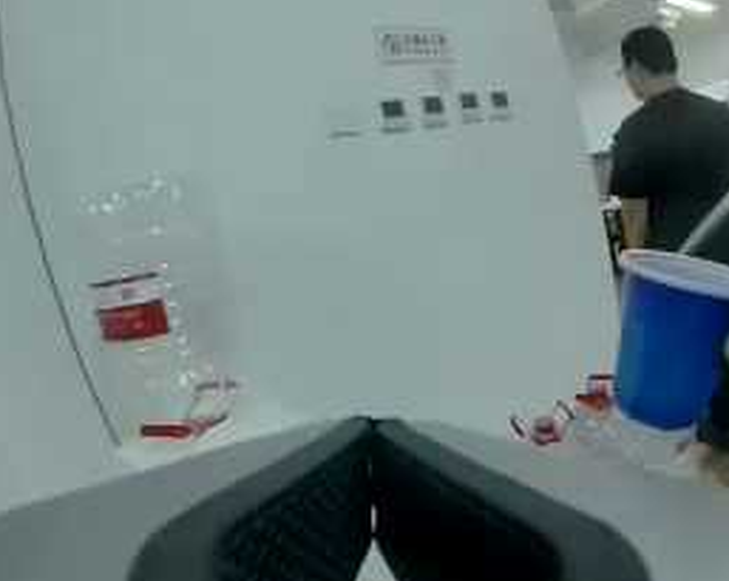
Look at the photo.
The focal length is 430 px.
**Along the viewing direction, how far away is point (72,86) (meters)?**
0.780 meters

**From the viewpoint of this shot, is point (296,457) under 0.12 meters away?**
yes

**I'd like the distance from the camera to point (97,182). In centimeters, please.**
83.3 centimeters

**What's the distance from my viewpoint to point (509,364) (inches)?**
51.9 inches

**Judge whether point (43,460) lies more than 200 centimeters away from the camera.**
no

